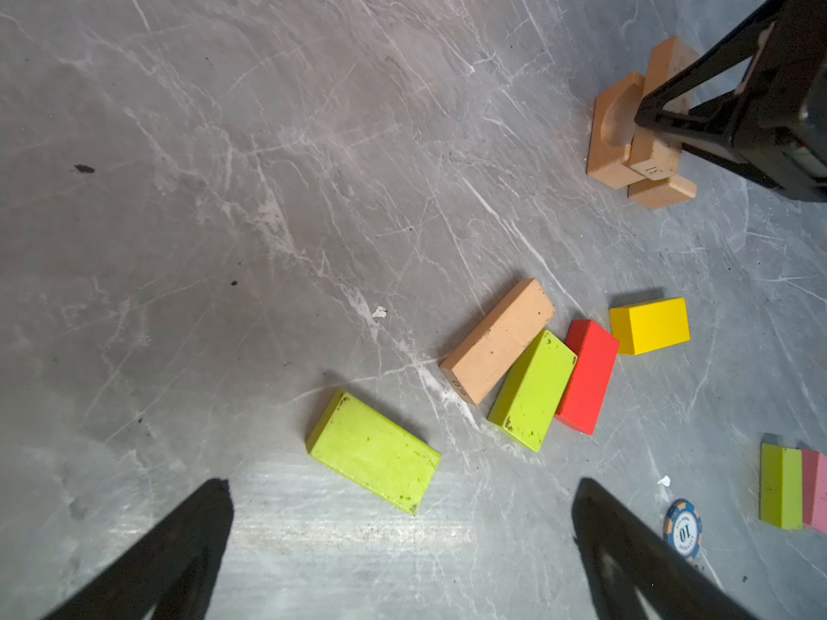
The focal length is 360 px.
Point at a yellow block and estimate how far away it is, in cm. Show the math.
Position in the image: (649, 325)
Edges: (646, 303), (654, 349)
Apparent size = sqrt((654 - 646)**2 + (349 - 303)**2) = 47 px
True size ~ 3.0 cm
Depth = focal length * true size / apparent size = 360 * 3.0 / 47 = 23.0 cm
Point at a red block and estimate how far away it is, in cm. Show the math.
Position in the image: (589, 340)
Edges: (567, 425), (598, 325)
Apparent size = sqrt((598 - 567)**2 + (425 - 325)**2) = 105 px
True size ~ 6.2 cm
Depth = focal length * true size / apparent size = 360 * 6.2 / 105 = 21.3 cm
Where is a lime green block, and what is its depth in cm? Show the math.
Position in the image: (533, 389)
Edges: (512, 436), (557, 338)
Apparent size = sqrt((557 - 512)**2 + (436 - 338)**2) = 108 px
True size ~ 6.0 cm
Depth = focal length * true size / apparent size = 360 * 6.0 / 108 = 20.0 cm
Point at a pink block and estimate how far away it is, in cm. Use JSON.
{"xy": [818, 466], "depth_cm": 31.4}
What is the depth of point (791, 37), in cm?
13.9
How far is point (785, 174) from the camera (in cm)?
16.0
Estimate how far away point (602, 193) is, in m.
0.257
